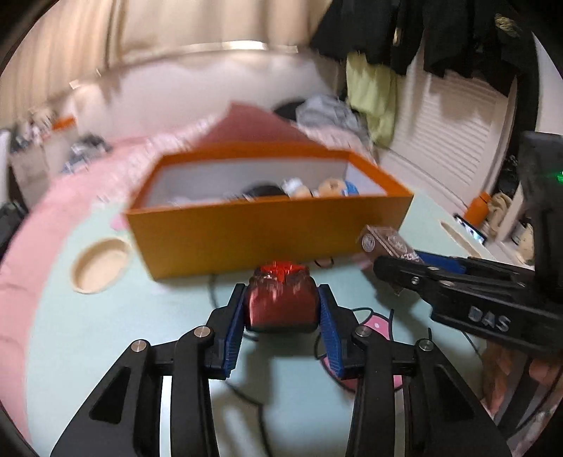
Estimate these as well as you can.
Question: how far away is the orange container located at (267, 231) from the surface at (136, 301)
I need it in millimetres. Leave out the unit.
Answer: 119

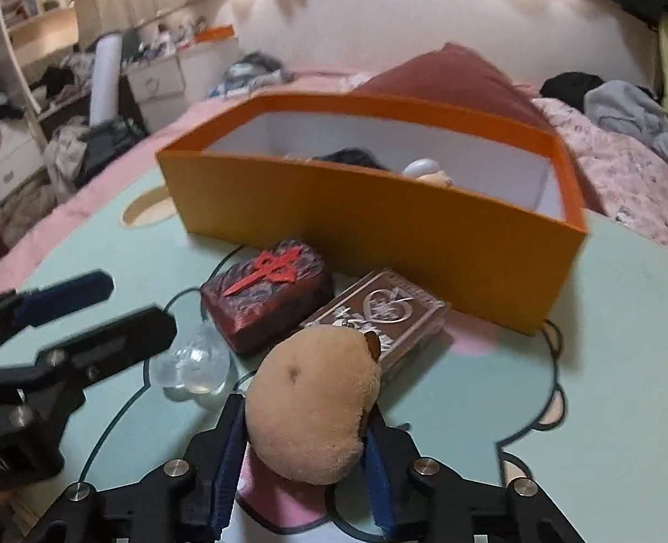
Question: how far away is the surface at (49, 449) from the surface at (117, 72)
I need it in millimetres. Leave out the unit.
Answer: 1912

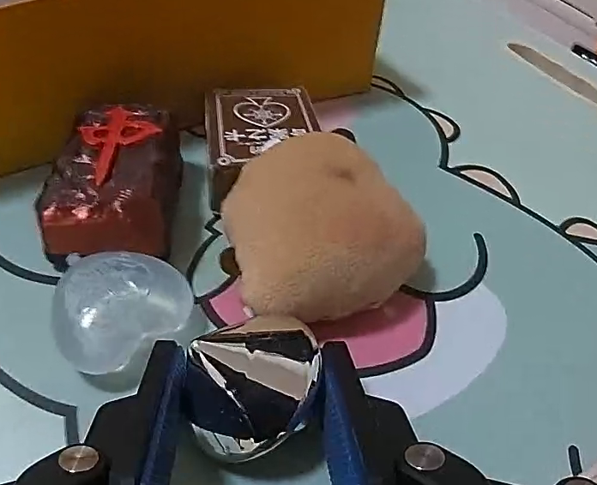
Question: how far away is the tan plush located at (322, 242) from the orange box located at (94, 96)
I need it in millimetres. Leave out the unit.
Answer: 105

